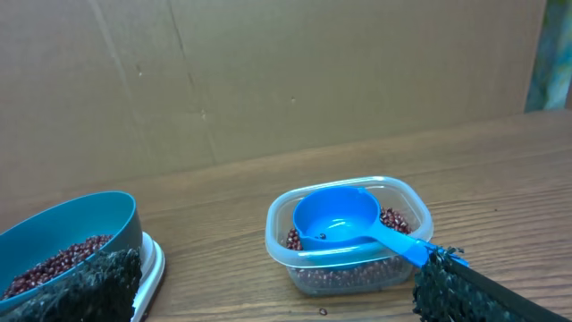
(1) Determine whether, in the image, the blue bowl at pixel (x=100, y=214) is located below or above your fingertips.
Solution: above
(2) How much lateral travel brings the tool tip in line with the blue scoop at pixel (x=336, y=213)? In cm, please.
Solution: 6.0cm to the right
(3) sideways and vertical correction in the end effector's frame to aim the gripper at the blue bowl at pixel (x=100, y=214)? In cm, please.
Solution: 24.0cm to the left / 14.9cm down
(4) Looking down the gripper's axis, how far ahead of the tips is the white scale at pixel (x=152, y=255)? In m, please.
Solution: 0.198m
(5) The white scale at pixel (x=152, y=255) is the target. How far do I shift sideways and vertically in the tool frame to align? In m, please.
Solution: 0.161m to the left / 0.180m down
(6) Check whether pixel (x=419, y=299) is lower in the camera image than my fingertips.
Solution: yes
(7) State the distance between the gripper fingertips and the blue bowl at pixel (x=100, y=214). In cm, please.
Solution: 36.8cm
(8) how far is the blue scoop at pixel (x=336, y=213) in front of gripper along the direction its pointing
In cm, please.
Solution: 20.9cm
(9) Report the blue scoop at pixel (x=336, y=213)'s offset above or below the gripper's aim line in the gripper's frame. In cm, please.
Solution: 12.5cm down
